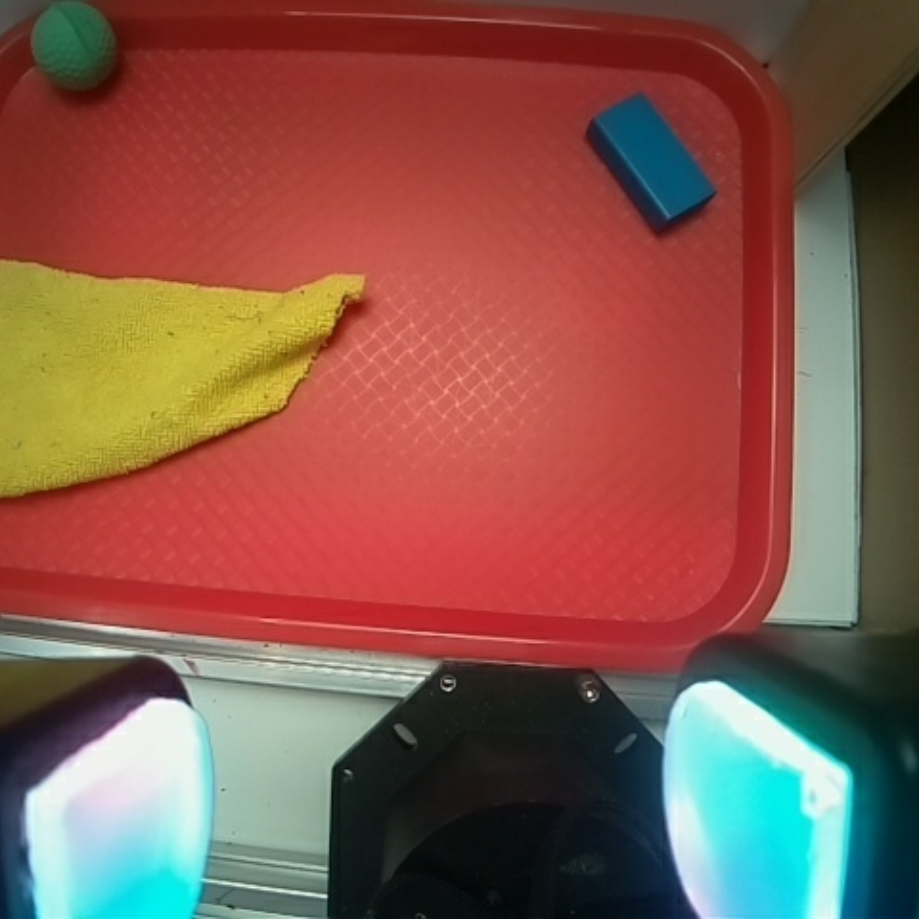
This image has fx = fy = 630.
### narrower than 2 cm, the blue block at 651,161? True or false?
False

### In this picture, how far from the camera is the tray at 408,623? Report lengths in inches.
About 12.4 in

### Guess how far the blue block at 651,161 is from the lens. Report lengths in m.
About 0.332 m

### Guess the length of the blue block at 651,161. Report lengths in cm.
About 7.3 cm

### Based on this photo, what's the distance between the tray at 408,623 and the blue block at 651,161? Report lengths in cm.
About 27.6 cm

